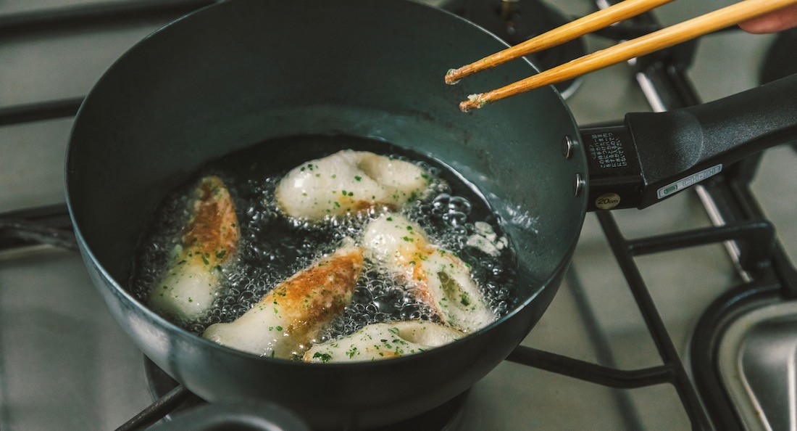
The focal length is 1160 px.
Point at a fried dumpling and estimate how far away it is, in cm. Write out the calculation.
Pixel: (295, 309)
Endpoints: (231, 347), (361, 263)
Span in the image = √((361 - 231)² + (347 - 263)²) = 155 px
Physical span ≈ 6.1 cm
Depth = focal length · physical span / span in the image = 1160 · 6.1 / 155 = 45.7 cm
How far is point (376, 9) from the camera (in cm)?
50.6
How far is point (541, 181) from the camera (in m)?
0.491
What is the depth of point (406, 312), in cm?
46.9
